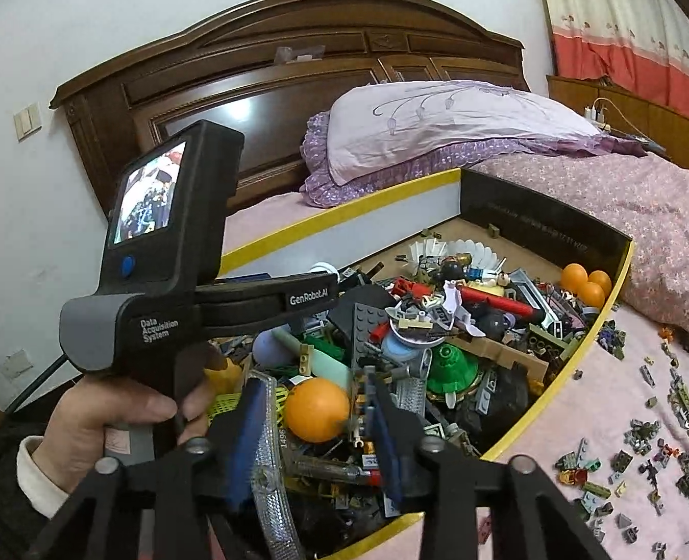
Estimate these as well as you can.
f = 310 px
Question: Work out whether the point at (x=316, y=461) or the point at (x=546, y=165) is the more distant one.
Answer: The point at (x=546, y=165)

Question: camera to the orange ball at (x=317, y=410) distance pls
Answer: ~16.1 centimetres

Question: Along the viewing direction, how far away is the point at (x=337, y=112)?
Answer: ~68.2 centimetres

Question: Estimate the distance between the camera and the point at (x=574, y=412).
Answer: ~21.1 centimetres

